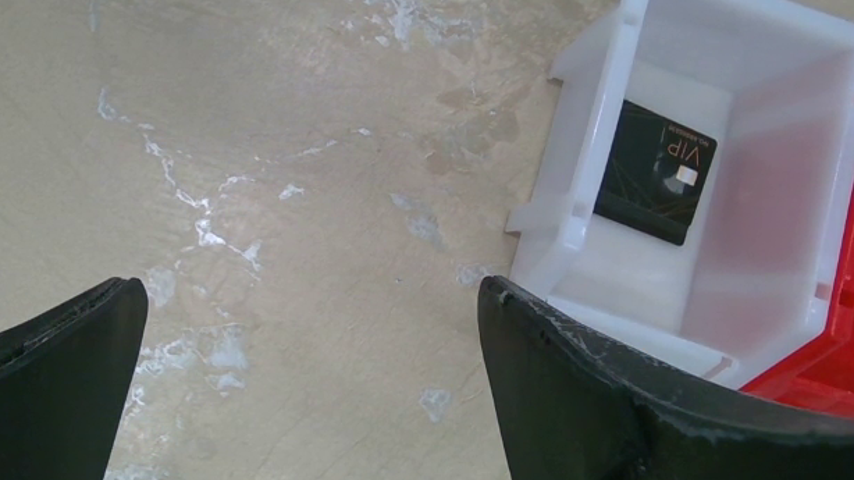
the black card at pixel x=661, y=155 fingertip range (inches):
10
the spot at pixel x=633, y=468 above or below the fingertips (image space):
below
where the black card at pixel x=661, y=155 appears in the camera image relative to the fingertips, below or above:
above
